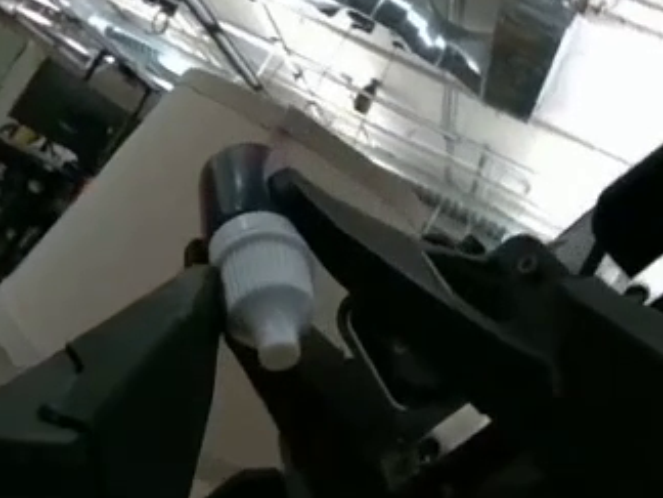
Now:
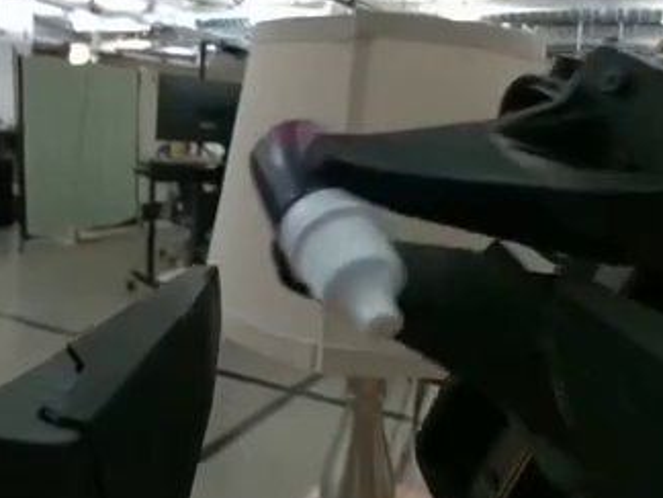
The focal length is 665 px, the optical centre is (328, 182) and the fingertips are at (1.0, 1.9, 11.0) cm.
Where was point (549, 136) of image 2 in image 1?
[461, 280]
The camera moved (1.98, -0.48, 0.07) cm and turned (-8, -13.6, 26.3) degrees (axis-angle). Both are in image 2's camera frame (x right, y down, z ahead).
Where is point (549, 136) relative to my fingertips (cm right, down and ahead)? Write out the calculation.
Match in image 1: (461, 280)
Lens distortion: small
With the camera's turn undone = (461, 280) rotated by (8, 13.6, -26.3) degrees = (642, 81)
Shift in x = 642 - 549 = 93 px
Pixels from centre = 642 - 328 = 314 px
Depth = (focal length · move right - pixels from centre · move ahead) / shift = (665 · 1.98 - 314 · 0.07) / 93 = (1316.7 - 21.98) / 93 = 1294.72 / 93 = 13.9 cm
Right of the camera = (x - centre x) · depth / focal length = (549 - 328) · 13.9 / 665 = 4.6 cm
Down from the camera = (y - centre y) · depth / focal length = (136 - 182) · 13.9 / 665 = -1.0 cm
Offset = (right, down, depth) - fingertips = (4.6, -1.0, 13.9) - (1.0, 1.9, 11.0) = (3.6, -2.9, 2.9) cm
Between the fingers? no
